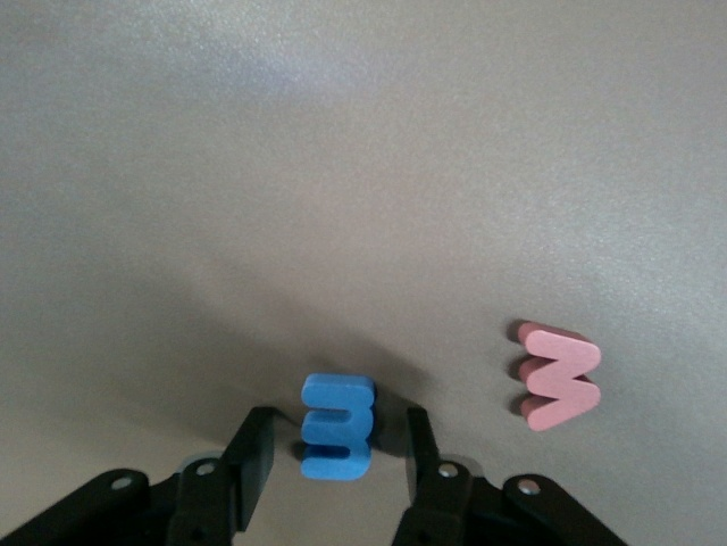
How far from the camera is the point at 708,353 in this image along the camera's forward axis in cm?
14.8

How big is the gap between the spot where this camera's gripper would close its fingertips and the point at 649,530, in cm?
12.1

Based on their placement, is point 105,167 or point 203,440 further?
point 203,440

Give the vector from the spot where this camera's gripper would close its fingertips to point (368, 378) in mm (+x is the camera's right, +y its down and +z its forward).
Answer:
(11, -28, -13)

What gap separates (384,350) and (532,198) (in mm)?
68

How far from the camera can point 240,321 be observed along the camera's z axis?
146mm

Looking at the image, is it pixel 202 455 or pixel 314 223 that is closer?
pixel 314 223

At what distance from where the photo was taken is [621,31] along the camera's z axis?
125 mm

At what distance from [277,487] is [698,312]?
15.8 centimetres

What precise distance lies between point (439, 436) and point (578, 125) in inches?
4.38

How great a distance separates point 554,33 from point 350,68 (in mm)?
59

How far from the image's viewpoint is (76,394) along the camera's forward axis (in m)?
0.153

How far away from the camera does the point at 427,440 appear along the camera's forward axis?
0.135m

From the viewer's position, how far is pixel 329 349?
0.487 ft

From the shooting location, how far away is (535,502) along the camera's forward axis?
0.332 ft

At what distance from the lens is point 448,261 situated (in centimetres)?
14.1

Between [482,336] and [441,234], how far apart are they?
3.7cm

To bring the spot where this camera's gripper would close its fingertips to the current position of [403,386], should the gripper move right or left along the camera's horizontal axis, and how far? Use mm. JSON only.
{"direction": "right", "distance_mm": 23}

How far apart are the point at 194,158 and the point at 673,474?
7.79 inches

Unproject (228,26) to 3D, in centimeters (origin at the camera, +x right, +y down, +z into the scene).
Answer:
(-4.0, -7.2, 12.5)

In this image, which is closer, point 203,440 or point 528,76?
point 528,76

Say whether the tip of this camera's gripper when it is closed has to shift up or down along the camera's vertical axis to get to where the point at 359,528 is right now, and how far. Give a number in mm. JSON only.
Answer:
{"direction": "down", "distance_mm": 32}

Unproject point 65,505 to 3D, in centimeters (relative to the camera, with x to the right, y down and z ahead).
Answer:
(-6.8, 5.1, 9.8)

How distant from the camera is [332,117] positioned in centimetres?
13.1

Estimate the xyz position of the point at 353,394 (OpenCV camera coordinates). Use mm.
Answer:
(-4, 38, 144)
